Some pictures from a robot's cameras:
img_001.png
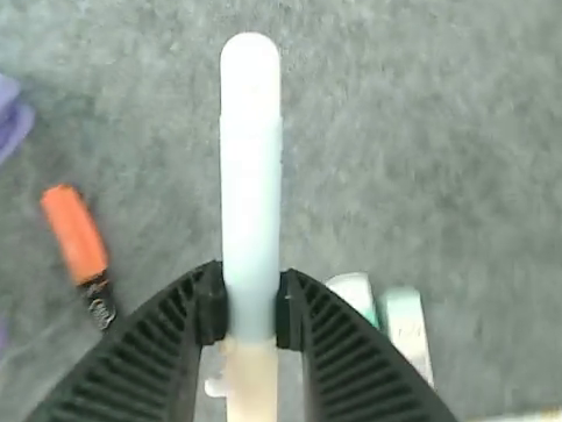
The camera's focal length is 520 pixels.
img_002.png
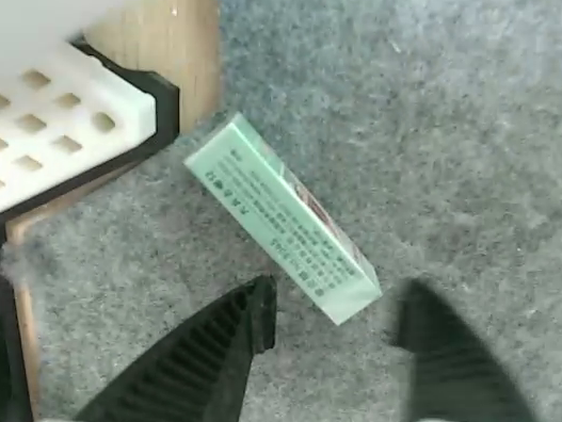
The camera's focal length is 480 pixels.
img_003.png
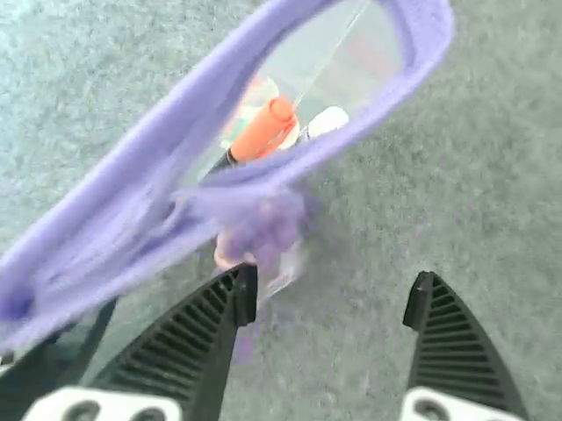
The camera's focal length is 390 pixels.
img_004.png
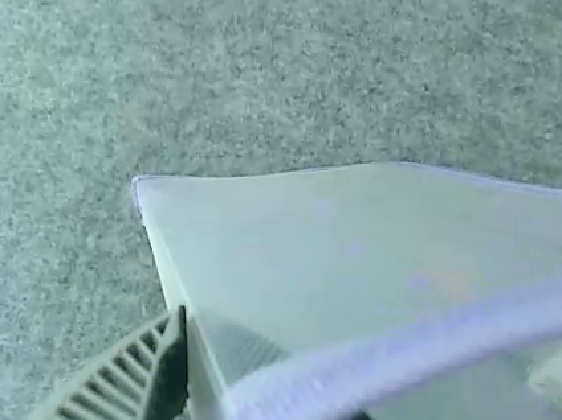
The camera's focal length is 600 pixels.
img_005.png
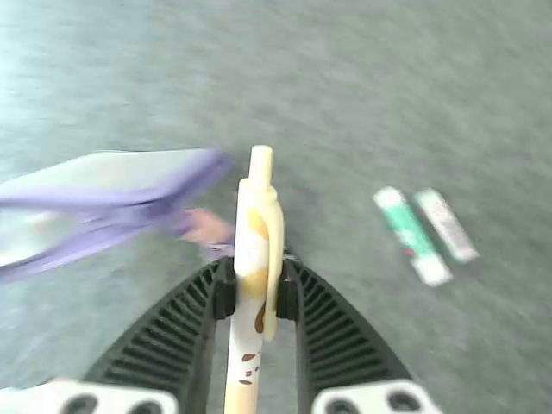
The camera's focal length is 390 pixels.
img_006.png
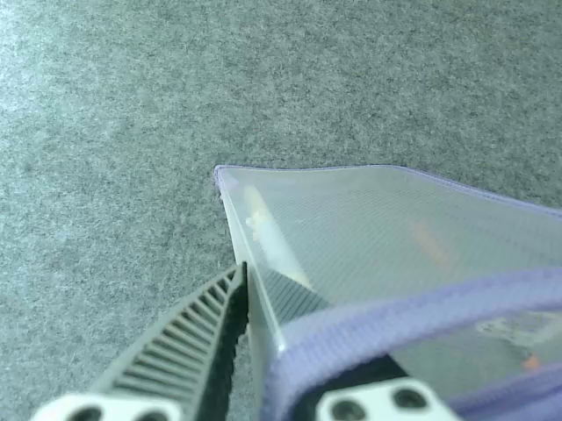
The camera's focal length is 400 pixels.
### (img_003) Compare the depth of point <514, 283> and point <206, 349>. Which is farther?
Point <514, 283>

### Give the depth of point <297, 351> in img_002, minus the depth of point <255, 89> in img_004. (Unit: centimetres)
-15.2 centimetres

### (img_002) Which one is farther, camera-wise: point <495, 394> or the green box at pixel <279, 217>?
The green box at pixel <279, 217>

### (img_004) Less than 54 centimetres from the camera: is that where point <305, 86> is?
Yes

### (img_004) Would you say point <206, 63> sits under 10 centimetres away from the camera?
No

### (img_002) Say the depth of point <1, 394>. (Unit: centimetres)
15.8 centimetres

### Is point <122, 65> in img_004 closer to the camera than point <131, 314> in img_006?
No

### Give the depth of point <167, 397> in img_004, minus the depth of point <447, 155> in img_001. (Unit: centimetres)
-13.3 centimetres

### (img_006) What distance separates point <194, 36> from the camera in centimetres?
30.2 centimetres

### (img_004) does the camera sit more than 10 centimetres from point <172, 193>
Yes

